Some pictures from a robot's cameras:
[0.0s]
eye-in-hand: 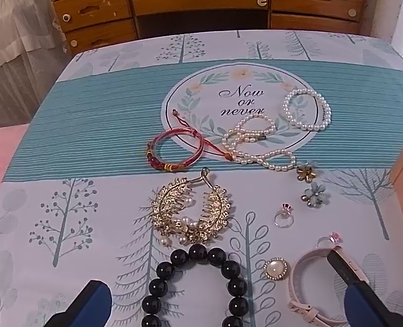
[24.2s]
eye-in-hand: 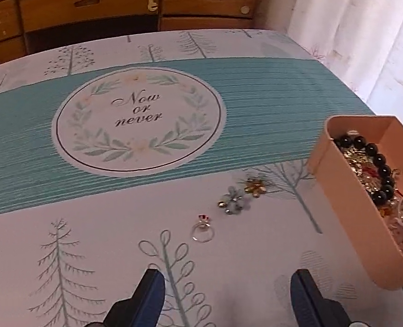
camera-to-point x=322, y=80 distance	42 cm
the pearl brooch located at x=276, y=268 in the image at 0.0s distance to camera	21 cm
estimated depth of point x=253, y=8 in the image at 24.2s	93 cm
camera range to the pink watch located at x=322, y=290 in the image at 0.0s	19 cm
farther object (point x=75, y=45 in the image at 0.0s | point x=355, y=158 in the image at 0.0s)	point x=75, y=45 in the image at 0.0s
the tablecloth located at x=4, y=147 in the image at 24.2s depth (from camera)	27 cm
